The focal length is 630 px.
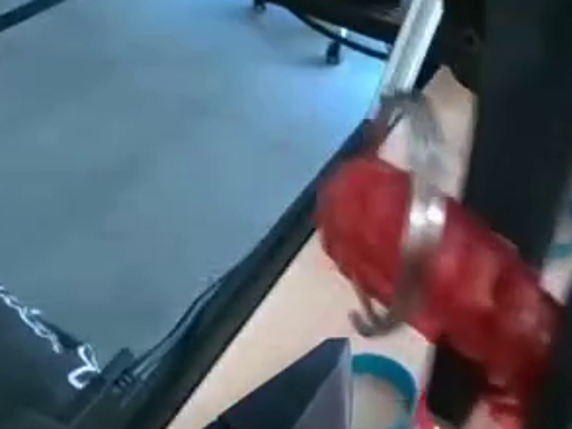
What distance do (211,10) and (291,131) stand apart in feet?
2.321

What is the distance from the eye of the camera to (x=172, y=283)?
136.9 centimetres

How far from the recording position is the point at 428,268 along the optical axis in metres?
0.065

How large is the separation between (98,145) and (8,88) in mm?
336

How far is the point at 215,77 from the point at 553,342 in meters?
1.944

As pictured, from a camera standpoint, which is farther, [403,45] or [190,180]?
[190,180]

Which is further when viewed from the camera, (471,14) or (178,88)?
(178,88)

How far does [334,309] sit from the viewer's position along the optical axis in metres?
0.331

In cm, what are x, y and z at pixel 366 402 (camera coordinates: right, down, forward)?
(3.8, 8.8, 29.2)

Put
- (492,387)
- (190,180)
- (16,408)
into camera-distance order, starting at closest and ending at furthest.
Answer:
(492,387) → (16,408) → (190,180)

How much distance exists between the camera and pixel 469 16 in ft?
0.339

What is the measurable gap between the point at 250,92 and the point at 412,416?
1.683 metres

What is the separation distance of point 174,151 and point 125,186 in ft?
0.552

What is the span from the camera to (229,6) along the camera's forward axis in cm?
227.0

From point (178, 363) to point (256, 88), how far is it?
167.0cm

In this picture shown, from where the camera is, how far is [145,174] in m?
1.615

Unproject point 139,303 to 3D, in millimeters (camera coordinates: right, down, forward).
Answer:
(-280, 178, 1331)

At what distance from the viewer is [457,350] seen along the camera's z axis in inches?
2.59

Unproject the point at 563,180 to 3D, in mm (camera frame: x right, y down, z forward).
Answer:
(32, -4, 69)

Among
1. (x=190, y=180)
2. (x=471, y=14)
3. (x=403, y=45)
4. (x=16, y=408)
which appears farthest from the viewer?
(x=190, y=180)

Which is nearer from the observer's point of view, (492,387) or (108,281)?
(492,387)

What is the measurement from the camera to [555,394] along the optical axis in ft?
0.194

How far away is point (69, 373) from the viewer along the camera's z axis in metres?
0.526
